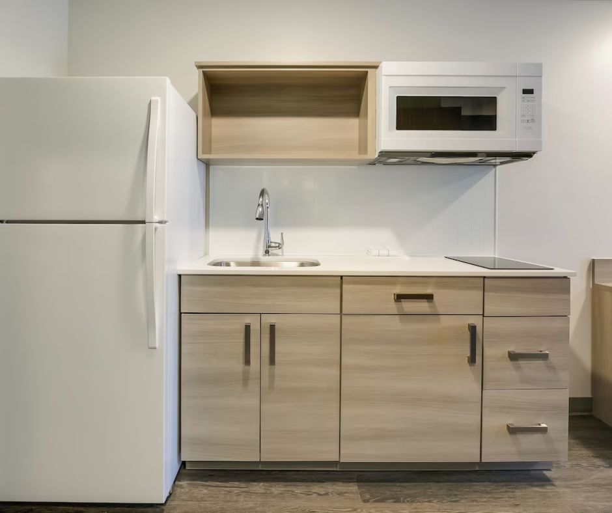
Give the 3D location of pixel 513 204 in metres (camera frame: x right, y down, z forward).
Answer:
(1.13, -0.28, 2.52)

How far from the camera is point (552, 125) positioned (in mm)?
2508

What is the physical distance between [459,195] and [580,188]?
0.67 metres

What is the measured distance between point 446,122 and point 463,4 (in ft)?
2.81

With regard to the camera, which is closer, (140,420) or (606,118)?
(140,420)

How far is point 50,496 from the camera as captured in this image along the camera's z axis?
5.57 feet

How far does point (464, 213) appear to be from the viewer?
2.50 meters

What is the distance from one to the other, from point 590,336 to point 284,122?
204cm

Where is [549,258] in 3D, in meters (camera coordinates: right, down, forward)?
(1.34, 0.01, 2.54)

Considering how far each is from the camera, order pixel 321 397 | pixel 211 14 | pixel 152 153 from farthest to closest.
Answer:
pixel 211 14, pixel 321 397, pixel 152 153

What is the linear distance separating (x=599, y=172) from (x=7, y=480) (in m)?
3.09

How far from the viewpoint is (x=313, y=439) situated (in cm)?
190

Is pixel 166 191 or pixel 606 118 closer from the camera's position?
pixel 166 191

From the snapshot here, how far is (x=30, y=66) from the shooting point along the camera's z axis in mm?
2145

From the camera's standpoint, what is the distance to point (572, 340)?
2559mm

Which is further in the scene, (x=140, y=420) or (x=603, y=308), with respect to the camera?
(x=603, y=308)

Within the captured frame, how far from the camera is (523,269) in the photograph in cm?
190

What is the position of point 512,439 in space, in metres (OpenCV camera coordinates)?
(0.85, 0.75, 1.90)

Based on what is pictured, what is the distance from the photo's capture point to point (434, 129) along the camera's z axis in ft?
6.88

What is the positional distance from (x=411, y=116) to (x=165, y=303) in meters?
1.34

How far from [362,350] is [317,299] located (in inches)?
11.0

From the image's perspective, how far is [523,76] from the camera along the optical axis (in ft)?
6.79

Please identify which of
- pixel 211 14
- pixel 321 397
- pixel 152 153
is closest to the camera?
pixel 152 153
